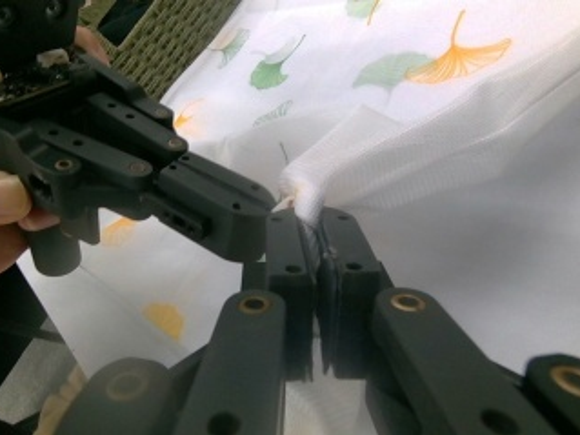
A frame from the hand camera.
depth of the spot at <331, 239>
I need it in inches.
~3.6 inches
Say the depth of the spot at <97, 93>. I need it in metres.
~0.160 metres
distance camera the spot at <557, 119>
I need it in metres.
~0.173 metres
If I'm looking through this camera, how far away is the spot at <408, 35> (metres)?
~0.263 metres
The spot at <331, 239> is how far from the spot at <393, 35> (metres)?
~0.230 metres
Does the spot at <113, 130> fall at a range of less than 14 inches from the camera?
yes
